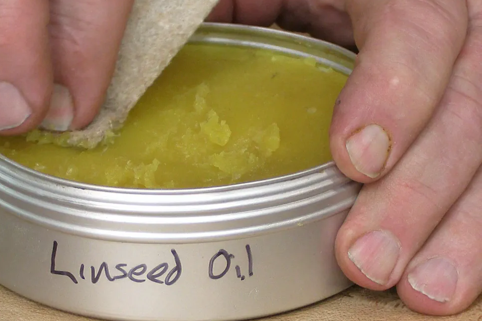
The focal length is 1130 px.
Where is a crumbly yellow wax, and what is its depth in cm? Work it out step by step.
Position in the image: (206, 124)
Edge pixels: (2, 154), (338, 95)
Size in pixels = sqrt((338 - 2)^2 + (154 - 95)^2) = 341 px
Actual size ≈ 9.3 cm
Distance from the camera = focal length * actual size / size in pixels = 1130 * 9.3 / 341 = 30.8 cm
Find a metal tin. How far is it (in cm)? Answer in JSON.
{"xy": [160, 230], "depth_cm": 26.5}
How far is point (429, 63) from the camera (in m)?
0.287
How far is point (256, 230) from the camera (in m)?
0.269
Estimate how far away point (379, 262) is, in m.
0.277
